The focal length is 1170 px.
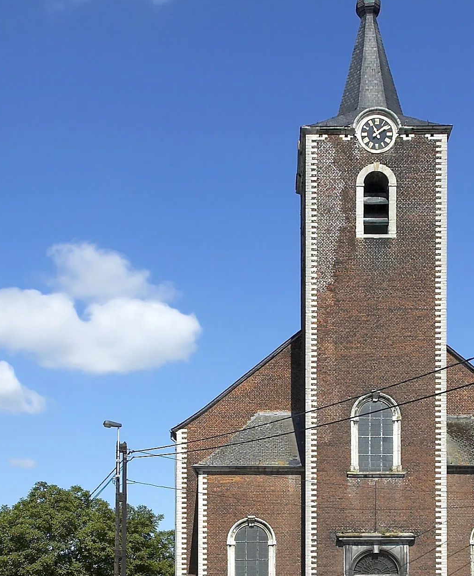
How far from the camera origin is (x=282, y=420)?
41237 mm

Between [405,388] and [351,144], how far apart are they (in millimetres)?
8716

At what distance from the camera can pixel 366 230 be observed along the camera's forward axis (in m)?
40.4

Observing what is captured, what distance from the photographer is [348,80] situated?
44118mm

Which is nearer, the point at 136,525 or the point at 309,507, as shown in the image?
the point at 309,507

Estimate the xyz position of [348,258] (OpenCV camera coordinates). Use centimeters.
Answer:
(382, -99, 4001)

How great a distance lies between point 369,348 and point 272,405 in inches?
185

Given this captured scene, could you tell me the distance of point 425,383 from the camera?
39.1 m

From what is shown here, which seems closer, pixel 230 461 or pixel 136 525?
pixel 230 461

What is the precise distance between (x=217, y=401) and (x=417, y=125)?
39.5ft

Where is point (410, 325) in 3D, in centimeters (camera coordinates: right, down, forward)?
(590, 127, 3954)

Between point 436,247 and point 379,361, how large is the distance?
14.5ft

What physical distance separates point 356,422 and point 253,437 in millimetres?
4033

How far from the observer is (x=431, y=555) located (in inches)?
1492

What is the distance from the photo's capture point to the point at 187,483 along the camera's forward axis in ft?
136

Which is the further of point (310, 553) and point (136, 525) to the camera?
point (136, 525)

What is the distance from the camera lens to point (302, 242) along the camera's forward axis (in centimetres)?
4166

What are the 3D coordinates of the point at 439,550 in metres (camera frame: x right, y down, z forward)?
(6.61, 8.57, 37.89)

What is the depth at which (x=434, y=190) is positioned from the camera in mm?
40421

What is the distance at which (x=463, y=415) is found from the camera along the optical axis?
136ft

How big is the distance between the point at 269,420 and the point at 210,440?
7.34 feet
